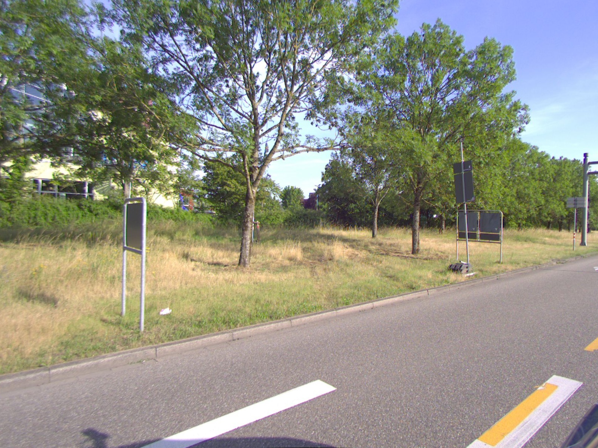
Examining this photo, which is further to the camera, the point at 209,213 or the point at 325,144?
the point at 209,213

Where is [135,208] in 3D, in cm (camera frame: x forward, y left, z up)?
(2708, 1175, 110)

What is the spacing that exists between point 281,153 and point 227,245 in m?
6.16

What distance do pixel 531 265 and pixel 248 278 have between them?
34.3 feet

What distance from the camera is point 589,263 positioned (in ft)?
50.3

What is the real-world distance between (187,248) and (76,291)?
6.43m

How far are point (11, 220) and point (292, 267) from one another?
69.3 ft

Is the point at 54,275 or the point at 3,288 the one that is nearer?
the point at 3,288

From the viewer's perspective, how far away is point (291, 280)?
29.6 feet

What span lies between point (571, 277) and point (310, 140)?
8841 mm

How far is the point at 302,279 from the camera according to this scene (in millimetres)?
8980

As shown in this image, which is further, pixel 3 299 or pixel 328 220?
pixel 328 220

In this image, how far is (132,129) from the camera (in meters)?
14.8

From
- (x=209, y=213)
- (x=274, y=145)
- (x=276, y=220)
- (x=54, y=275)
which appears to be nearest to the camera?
(x=54, y=275)

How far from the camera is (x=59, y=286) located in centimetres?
753

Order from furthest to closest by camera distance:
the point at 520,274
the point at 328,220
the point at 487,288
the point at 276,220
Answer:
the point at 328,220 → the point at 276,220 → the point at 520,274 → the point at 487,288

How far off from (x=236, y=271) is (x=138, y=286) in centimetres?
331

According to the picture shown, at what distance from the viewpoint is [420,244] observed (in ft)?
64.7

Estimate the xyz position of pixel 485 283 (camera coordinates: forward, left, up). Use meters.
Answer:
(9.82, -5.00, -1.53)

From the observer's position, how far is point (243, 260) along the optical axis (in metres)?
11.3

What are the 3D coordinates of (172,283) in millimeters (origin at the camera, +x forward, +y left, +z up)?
(7877, 2644, -1196)

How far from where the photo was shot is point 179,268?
10.0 m

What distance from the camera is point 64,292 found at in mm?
6981
